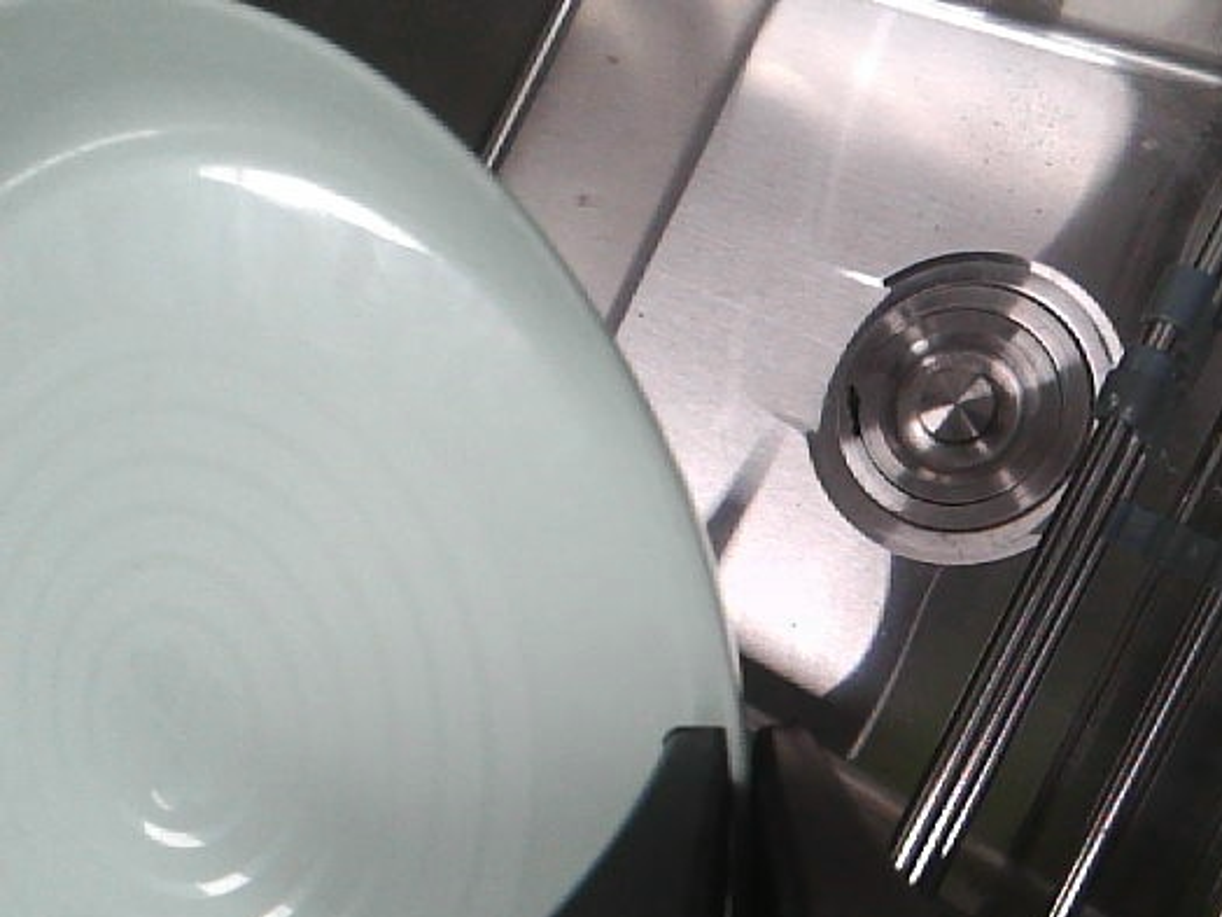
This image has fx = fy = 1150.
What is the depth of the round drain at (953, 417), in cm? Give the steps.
Physical size ≈ 14.0 cm
Opposite edges: (890, 550), (1028, 261)
Apparent size = √((1028 − 890)² + (550 − 261)²) = 320 px
Distance from the camera = focal length × physical size ÷ apparent size = 1150 × 14.0 ÷ 320 = 50.3 cm
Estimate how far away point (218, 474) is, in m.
0.15
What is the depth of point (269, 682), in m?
0.15
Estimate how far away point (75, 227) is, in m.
0.16
